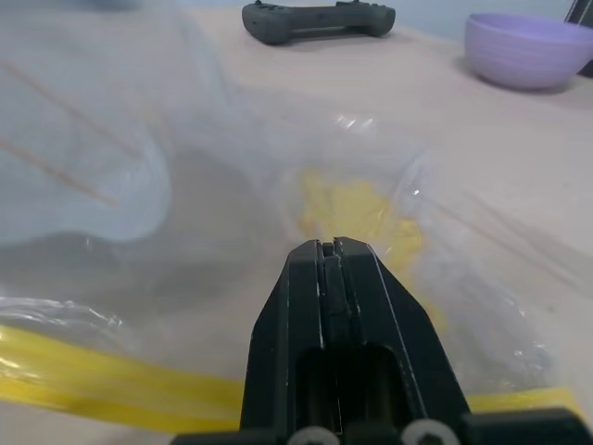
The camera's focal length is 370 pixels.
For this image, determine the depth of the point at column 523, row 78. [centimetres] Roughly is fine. 35 cm.
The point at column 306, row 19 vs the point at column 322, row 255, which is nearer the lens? The point at column 322, row 255.
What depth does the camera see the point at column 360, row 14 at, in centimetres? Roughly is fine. 46 cm.
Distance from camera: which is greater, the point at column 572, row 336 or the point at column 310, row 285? The point at column 572, row 336.
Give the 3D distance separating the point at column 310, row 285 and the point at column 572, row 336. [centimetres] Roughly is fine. 12 cm.
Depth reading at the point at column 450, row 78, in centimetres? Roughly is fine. 39 cm.
